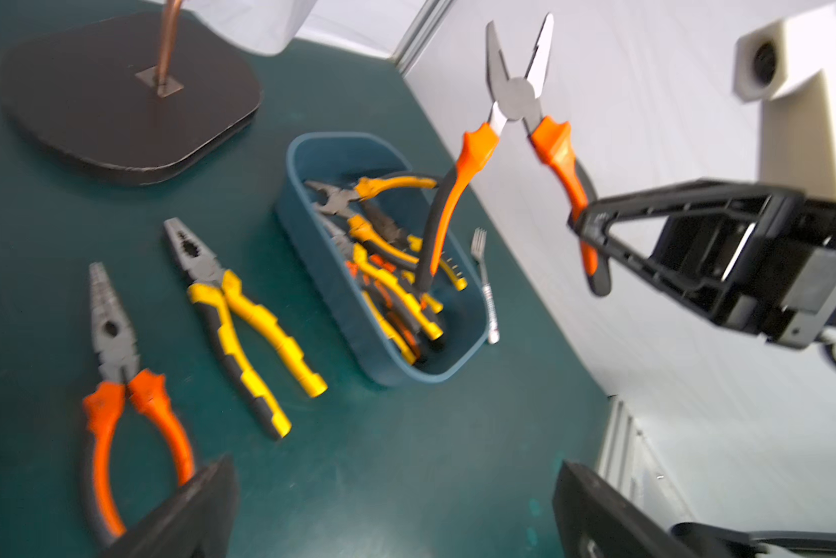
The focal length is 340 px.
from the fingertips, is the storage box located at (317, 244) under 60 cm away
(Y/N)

Y

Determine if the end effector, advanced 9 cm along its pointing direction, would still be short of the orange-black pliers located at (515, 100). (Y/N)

Y

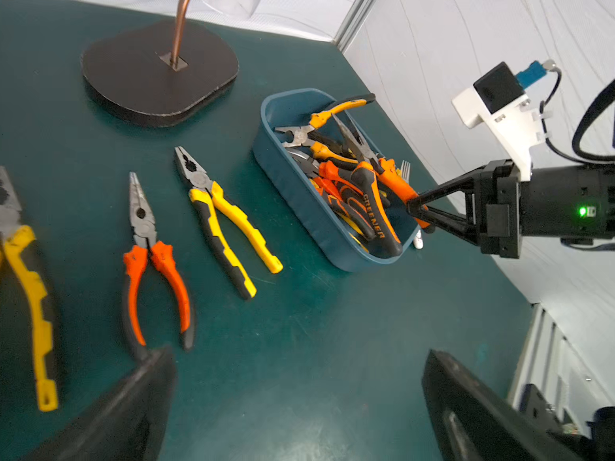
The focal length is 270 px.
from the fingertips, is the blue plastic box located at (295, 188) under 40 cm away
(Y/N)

Y

